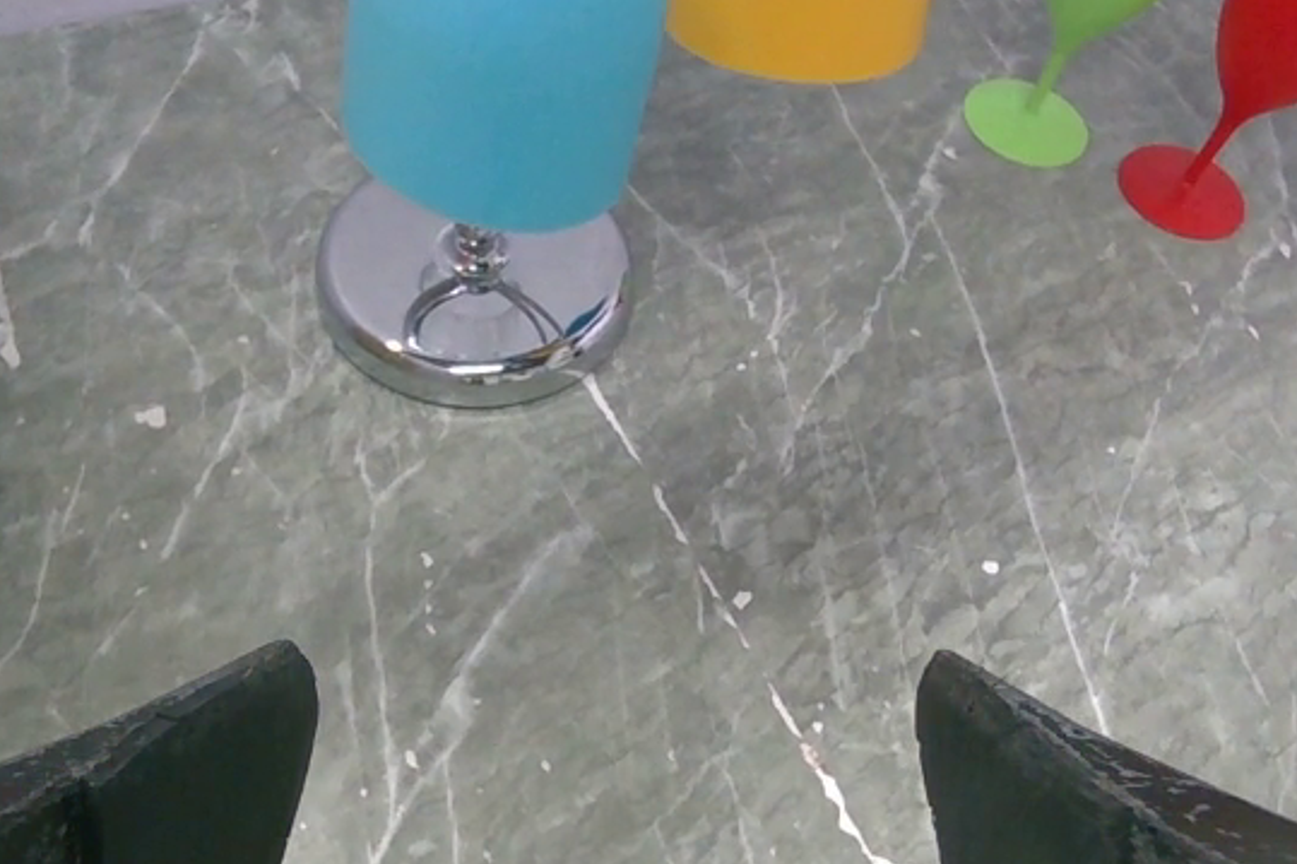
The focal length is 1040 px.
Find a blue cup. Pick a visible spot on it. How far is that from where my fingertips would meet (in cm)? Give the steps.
Where the fingertips would meet: at (611, 661), depth: about 14.9 cm
Blue cup: at (504, 44), depth: about 23.9 cm
Ahead = object depth - fingertip depth = 23.9 - 14.9 = 9.0 cm
Right of the fingertips: about -2.9 cm
Down from the fingertips: about -13.2 cm
Distance = sqrt(ahead^2 + right^2 + down^2) = sqrt(9.0^2 + (-2.9)^2 + (-13.2)^2) = 16.2 cm
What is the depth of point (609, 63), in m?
0.256
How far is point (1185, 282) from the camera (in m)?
0.552
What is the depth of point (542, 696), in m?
0.396
